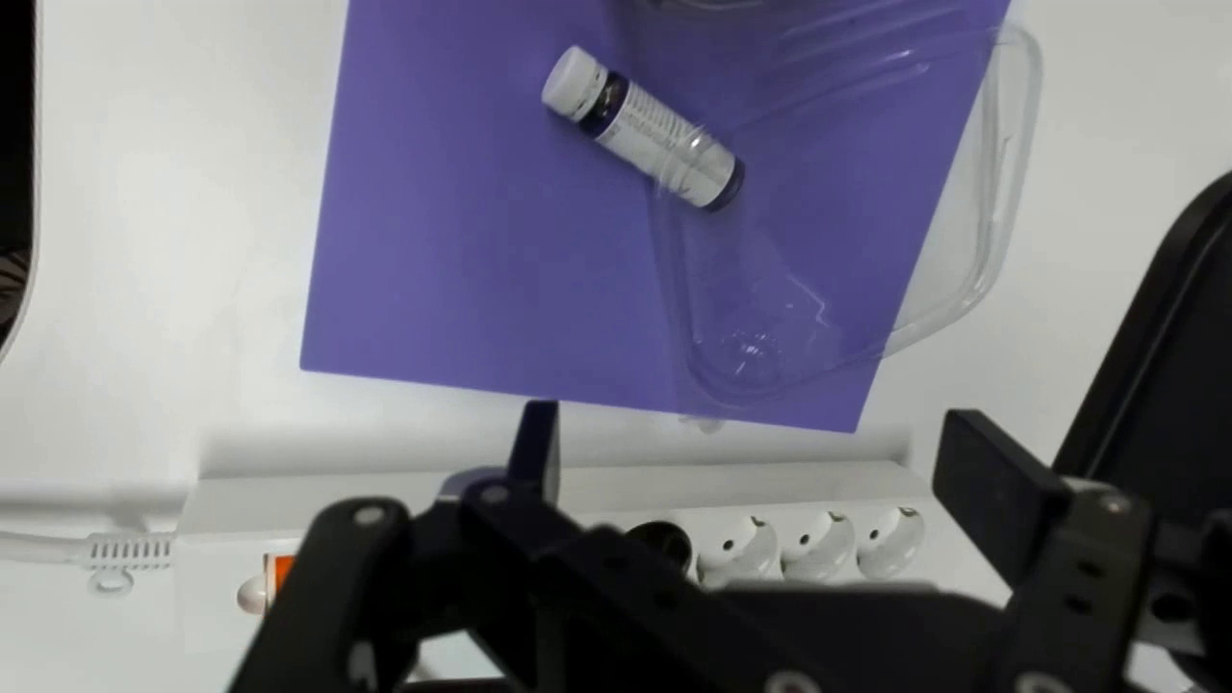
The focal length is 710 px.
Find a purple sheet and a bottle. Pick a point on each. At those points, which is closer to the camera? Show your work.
Purple sheet: at (485, 290), depth ≈ 27.1 cm
Bottle: at (618, 114), depth ≈ 24.5 cm
Comparison: 24.5 < 27.1
Closer: bottle
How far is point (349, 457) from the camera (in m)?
0.28
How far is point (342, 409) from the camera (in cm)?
26.7
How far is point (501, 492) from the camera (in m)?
0.12
